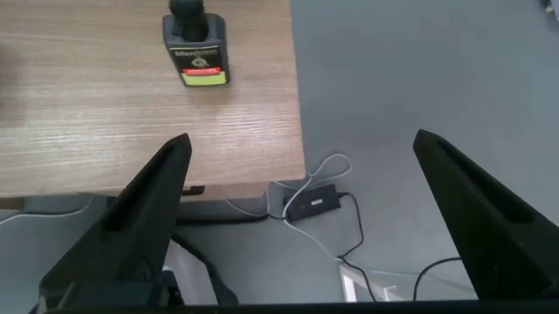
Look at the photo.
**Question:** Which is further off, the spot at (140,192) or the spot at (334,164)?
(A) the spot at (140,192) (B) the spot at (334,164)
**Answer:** (B)

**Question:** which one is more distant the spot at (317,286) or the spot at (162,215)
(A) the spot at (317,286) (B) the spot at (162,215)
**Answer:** (A)

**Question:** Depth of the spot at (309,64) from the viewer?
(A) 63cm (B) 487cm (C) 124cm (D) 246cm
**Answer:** (C)

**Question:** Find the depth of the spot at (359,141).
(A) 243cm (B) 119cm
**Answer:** (B)

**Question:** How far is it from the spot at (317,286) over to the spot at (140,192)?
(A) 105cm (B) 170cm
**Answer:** (A)

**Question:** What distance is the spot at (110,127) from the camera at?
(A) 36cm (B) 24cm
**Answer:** (A)

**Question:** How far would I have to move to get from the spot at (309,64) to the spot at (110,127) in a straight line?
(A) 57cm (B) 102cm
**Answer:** (B)

